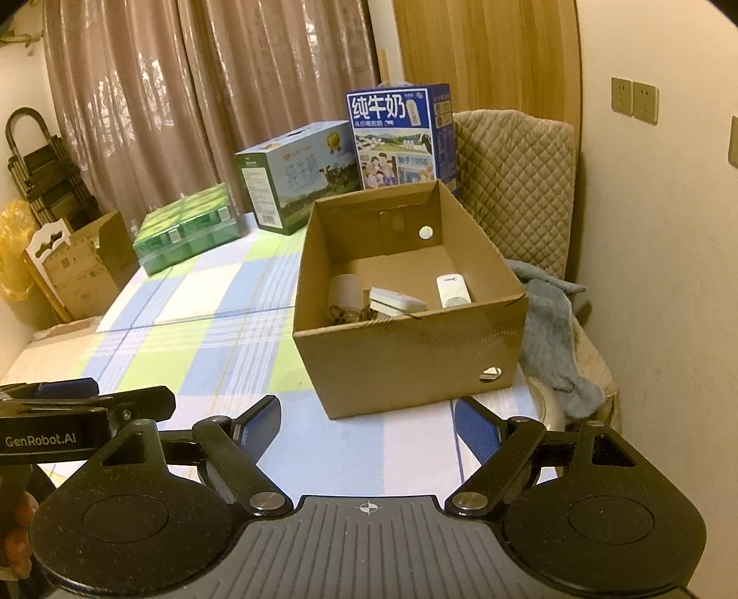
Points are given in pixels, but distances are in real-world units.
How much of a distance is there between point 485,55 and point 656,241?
59.7cm

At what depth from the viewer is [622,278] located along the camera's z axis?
0.728 meters

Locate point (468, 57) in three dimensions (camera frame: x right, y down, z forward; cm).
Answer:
(24.2, -63.6, 63.4)

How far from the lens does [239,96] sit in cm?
130.9

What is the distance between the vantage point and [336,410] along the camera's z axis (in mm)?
360

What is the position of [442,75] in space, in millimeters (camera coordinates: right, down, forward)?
(176, -590, 669)

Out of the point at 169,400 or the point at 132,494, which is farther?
the point at 169,400

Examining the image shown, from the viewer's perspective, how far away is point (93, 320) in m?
1.145

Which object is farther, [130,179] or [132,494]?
[130,179]

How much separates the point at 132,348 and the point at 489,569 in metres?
0.677

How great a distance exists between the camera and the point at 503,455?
7.3 centimetres

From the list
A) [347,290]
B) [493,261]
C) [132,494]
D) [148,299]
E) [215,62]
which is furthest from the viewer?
[215,62]

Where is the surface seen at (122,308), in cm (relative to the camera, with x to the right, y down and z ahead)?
(-56.6, -2.7, 64.9)

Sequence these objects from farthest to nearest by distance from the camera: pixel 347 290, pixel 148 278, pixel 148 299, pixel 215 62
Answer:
pixel 215 62, pixel 148 278, pixel 148 299, pixel 347 290

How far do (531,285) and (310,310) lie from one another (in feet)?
2.240

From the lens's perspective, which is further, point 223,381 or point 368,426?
point 223,381

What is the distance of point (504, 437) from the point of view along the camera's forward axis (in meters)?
0.092

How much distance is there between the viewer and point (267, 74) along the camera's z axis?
127.5 centimetres

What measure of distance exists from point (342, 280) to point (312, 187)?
32.1 cm

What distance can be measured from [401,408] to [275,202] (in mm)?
539

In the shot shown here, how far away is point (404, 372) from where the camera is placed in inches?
12.86

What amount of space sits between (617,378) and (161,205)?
2236mm

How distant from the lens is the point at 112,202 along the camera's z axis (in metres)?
1.592
